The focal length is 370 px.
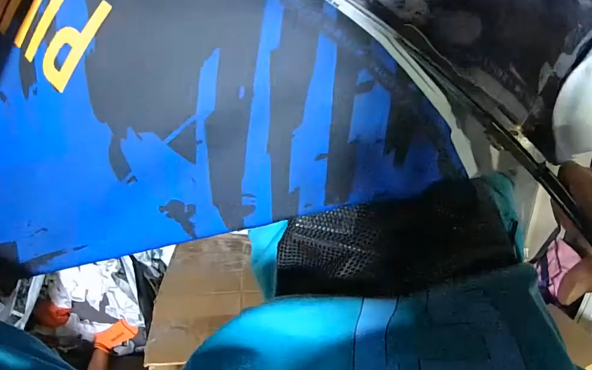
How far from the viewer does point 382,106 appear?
6.78 inches

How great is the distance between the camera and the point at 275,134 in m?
0.173

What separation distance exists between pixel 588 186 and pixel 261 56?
18.1 centimetres

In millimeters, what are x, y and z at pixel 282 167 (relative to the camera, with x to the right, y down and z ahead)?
(-7, -9, 183)

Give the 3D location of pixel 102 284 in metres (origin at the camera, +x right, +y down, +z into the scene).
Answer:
(-0.662, 0.315, 1.080)

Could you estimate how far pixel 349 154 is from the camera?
182 mm

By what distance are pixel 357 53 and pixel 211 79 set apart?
65 millimetres

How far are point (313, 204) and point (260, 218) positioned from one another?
1.18 inches

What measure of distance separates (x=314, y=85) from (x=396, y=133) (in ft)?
0.163

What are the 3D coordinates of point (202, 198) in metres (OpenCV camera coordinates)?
(-0.049, 0.007, 0.189)

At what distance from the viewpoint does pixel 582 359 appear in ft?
2.507

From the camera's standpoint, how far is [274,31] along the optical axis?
150mm

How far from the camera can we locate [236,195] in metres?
0.189

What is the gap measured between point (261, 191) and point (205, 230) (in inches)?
1.60

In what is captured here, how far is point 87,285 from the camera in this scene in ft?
3.559

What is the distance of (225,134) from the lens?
16.9cm

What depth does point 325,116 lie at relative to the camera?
0.560 ft

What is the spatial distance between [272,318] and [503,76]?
0.723ft
